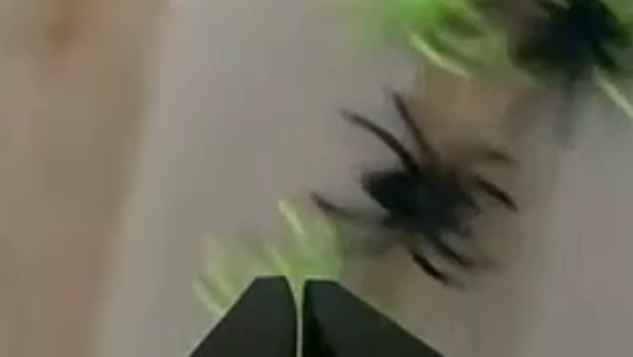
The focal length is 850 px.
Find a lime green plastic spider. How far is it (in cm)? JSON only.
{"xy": [303, 255], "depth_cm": 14.7}
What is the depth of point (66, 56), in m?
0.152
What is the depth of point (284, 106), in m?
0.146
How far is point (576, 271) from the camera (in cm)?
14.0
